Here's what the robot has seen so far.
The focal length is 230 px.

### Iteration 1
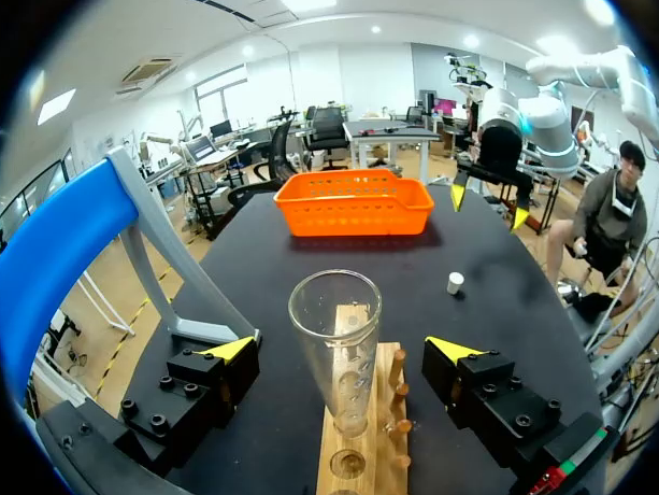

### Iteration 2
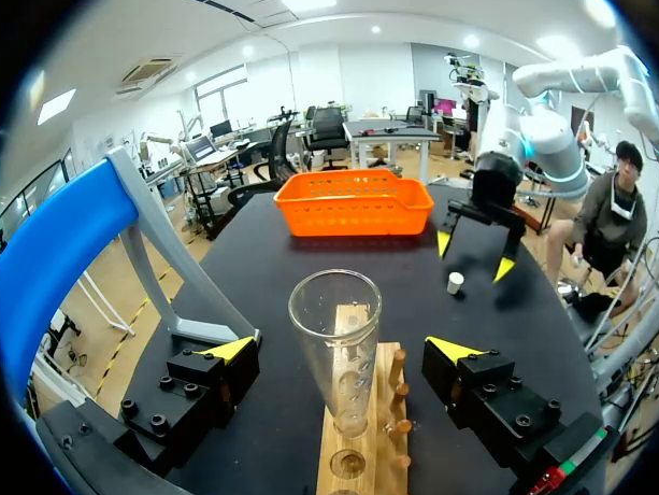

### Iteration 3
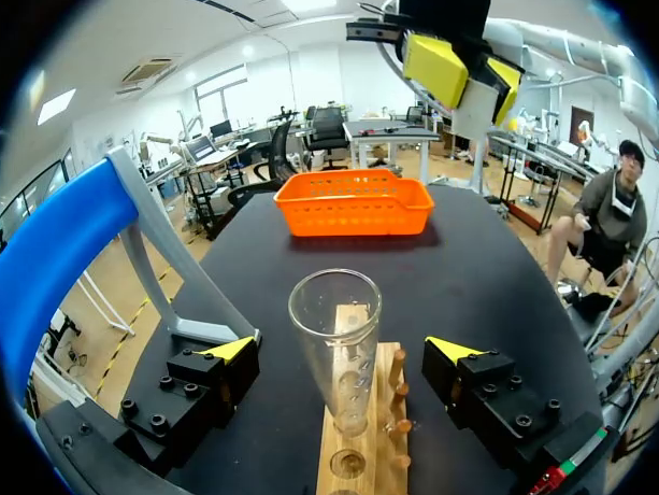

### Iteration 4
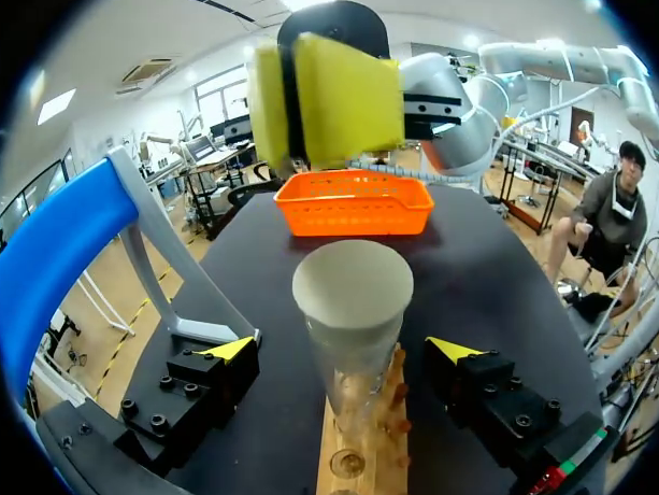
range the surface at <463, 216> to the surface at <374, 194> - 21.8 centimeters
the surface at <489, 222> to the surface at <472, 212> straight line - 5.3 centimeters
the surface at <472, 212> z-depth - 47.5 centimeters
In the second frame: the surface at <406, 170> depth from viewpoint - 313.0 centimeters
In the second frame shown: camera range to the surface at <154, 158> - 272.0 centimeters
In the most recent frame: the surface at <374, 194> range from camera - 51.1 centimeters
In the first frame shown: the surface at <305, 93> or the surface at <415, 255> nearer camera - The surface at <415, 255>
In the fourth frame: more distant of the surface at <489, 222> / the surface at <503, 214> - The surface at <503, 214>
